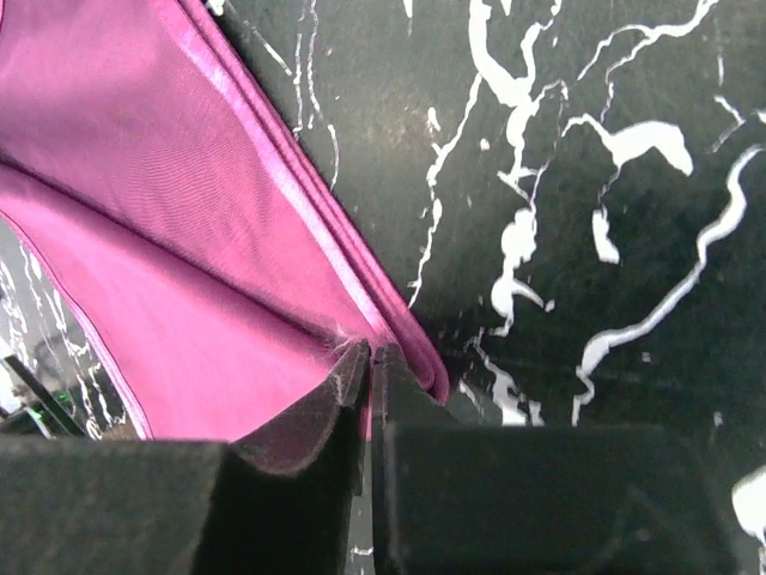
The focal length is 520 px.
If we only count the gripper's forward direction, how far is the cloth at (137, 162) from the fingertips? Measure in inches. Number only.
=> 3.7
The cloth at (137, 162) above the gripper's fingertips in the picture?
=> Yes
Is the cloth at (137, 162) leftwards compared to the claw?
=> Yes
